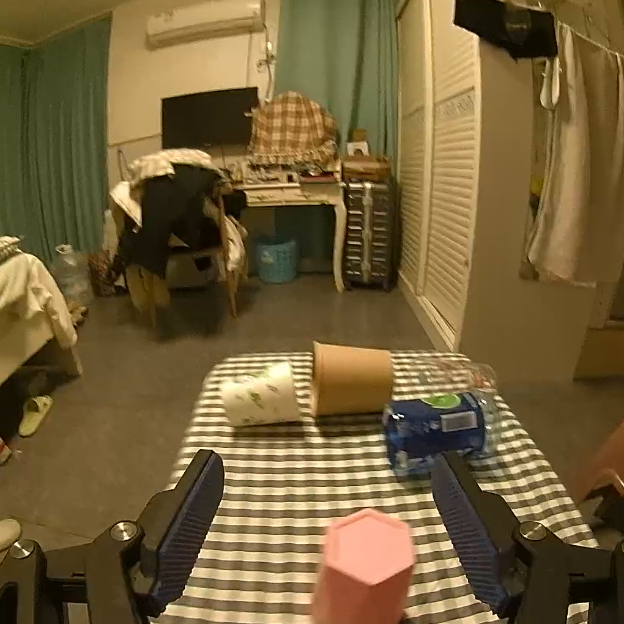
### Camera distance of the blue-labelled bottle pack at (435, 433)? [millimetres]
Roughly 336 mm.

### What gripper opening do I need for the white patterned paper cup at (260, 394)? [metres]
Looks like 0.056 m.

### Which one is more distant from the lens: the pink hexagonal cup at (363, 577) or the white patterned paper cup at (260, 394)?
The white patterned paper cup is farther.

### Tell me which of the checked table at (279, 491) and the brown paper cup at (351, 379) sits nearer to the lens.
The nearer one is the checked table.

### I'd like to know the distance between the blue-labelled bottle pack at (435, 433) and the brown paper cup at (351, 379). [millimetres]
I'd say 114 mm.

